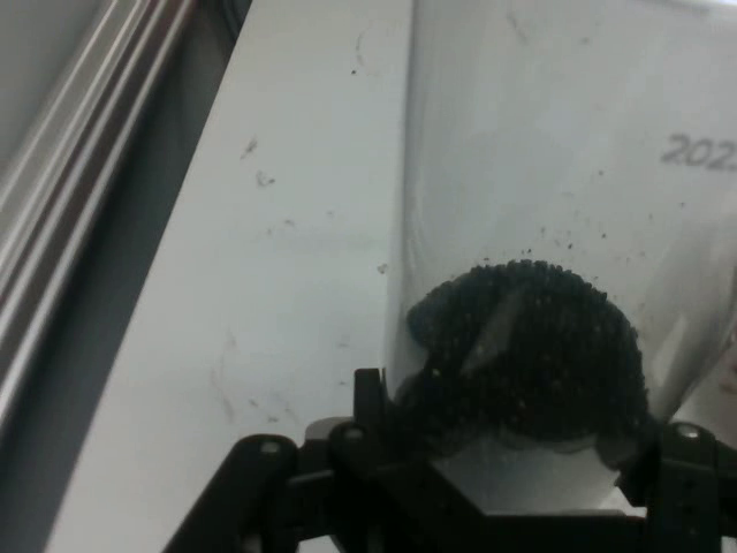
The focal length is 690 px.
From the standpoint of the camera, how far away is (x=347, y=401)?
13.69 inches

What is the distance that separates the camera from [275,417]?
350 mm

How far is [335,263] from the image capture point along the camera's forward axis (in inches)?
15.92

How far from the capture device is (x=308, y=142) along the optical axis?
475 millimetres

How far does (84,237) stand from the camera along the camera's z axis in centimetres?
58.4

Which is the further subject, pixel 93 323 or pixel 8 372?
pixel 93 323

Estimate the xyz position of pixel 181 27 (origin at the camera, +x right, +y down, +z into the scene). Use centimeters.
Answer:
(-20.6, -27.3, 77.1)

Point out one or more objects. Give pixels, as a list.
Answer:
- jar (564, 230)

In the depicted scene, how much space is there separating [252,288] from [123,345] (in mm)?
78

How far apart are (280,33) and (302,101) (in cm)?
9.3

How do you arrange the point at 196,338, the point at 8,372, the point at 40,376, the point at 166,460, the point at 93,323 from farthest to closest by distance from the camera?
1. the point at 93,323
2. the point at 40,376
3. the point at 8,372
4. the point at 196,338
5. the point at 166,460

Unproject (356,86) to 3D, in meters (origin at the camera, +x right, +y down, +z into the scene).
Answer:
(-0.009, -0.136, 0.503)

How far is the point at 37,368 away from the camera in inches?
21.96

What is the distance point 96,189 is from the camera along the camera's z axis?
0.61 meters

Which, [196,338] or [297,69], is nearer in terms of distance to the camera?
[196,338]

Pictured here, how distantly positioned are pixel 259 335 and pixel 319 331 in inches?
1.33

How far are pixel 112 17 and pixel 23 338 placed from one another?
0.35 metres

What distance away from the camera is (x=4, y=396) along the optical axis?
1.587 feet
